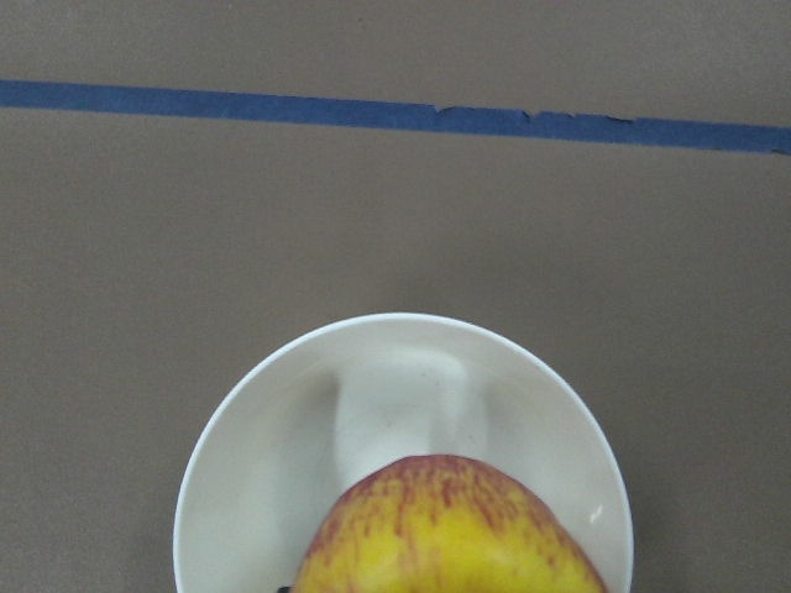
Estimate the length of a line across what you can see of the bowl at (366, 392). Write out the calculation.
True span ~ 11.2 cm
Edge pixels: (193, 452), (612, 452)
Span in pixels = 612 - 193 = 419 px
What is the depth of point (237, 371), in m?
0.195
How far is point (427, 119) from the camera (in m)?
0.198
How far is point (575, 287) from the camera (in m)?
0.194
